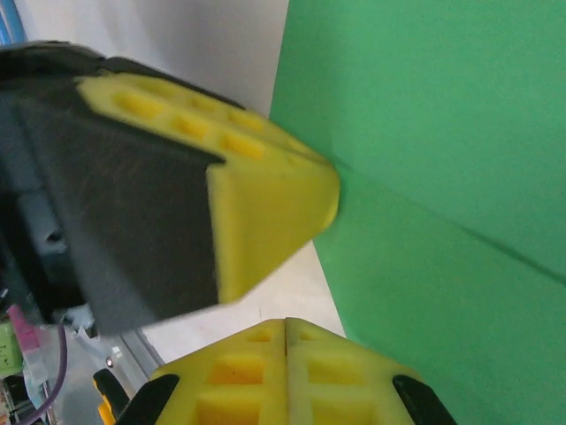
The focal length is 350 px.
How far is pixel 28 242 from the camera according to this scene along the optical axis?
8.0 centimetres

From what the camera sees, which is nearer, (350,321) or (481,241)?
(481,241)

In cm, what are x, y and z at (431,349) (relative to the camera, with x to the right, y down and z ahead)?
(3.8, 3.4, 8.7)

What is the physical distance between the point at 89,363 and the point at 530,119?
16.92 inches

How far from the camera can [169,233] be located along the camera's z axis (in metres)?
0.07

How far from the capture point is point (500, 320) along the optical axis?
0.243ft

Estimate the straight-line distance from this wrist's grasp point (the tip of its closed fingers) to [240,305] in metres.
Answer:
0.05

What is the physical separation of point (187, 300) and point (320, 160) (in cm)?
4.8

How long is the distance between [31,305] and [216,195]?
0.06 metres

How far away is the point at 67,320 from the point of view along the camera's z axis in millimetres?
93

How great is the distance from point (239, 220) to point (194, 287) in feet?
0.06

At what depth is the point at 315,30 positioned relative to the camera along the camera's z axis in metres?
0.09

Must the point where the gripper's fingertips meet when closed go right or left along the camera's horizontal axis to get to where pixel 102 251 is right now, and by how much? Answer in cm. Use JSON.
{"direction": "left", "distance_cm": 3.8}

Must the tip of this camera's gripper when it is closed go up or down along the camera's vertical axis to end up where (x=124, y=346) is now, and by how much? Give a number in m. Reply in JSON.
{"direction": "down", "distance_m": 0.072}

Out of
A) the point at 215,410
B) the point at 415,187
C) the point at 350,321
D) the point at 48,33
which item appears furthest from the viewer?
the point at 48,33

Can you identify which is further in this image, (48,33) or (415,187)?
(48,33)

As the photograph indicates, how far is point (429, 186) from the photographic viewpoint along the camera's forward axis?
79 millimetres

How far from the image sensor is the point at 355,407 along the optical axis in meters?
0.06

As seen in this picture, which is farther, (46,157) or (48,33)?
(48,33)

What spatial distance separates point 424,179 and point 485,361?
4.4 centimetres

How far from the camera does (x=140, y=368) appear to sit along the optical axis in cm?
25.8

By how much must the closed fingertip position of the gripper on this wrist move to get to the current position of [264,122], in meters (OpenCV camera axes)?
(-0.006, -0.060, 0.008)

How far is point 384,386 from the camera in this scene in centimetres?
6.0

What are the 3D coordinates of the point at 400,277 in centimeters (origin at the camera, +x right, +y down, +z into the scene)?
(3.0, 1.7, 8.9)

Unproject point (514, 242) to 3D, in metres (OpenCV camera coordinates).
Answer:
(0.047, 0.006, 0.069)

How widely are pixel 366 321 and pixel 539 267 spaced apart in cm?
4.6

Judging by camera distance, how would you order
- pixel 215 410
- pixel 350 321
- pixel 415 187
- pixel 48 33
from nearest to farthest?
pixel 215 410 → pixel 415 187 → pixel 350 321 → pixel 48 33
